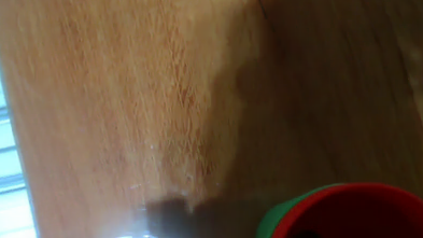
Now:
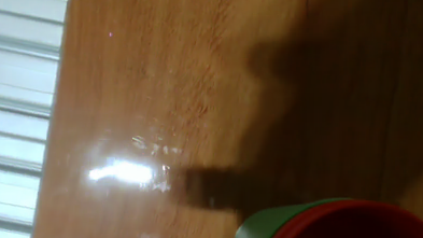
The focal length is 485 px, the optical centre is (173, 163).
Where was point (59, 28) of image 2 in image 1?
[15, 153]
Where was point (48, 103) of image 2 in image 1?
[34, 237]
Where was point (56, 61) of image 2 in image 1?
[24, 189]
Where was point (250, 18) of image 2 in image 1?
[211, 57]
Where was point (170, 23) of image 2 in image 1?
[129, 96]
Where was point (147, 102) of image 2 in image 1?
[141, 190]
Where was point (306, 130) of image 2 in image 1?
[325, 147]
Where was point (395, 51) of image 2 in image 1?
[379, 25]
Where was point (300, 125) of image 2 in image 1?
[316, 144]
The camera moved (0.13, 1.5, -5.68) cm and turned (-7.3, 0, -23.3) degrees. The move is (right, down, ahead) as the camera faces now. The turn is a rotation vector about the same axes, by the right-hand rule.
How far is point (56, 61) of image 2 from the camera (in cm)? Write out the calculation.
Match in image 1: (24, 189)
Lens distortion: small
With the camera's turn undone = (24, 189) rotated by (7.3, 0, 23.3) degrees = (37, 67)
Shift in x = 37 - 56 = -19 px
Pixels from centre = 37 - 173 = -136 px
Depth = (focal length * move right - pixels from centre * move ahead) / shift = (485 * 0.13 - (-136) * (-5.68)) / (-19) = (63.05 - 772.48) / (-19) = -709.43 / (-19) = 37.3 cm
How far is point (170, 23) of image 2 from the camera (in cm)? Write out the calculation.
Match in image 1: (129, 96)
Lens distortion: small
With the camera's turn undone = (129, 96) rotated by (7.3, 0, 23.3) degrees = (171, 21)
Shift in y = 21 - 23 = -2 px, too small to triangulate
Estimated depth ≈ 36.6 cm
